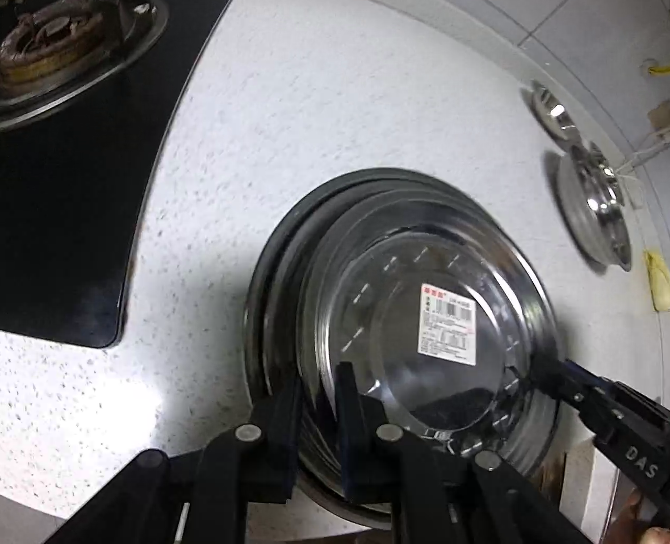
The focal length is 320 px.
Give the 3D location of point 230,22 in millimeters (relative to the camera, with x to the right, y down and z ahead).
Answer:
(-93, -236, 225)

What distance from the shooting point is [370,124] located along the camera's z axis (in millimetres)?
232

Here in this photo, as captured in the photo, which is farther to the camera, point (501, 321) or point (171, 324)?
point (501, 321)

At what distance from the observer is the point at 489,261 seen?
184 millimetres

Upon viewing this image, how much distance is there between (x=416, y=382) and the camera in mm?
145

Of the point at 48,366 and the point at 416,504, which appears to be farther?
the point at 48,366

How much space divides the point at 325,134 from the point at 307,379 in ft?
0.551

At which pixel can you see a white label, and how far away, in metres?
(445, 322), 0.163 metres

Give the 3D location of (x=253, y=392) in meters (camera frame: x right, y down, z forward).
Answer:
(-0.031, 0.047, 0.117)

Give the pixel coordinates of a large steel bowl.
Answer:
(597, 205)

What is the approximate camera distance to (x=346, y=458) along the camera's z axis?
0.071 meters

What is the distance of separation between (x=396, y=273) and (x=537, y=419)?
0.415 ft

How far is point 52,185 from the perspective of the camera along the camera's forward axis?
0.421ft

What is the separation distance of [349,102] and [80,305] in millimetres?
231

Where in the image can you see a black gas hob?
(36, 142)

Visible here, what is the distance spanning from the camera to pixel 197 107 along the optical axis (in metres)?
0.184

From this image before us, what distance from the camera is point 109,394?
0.391 ft

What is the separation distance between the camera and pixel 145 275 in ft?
0.471

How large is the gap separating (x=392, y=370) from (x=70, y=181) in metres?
0.202

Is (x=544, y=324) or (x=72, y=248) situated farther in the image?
(x=544, y=324)
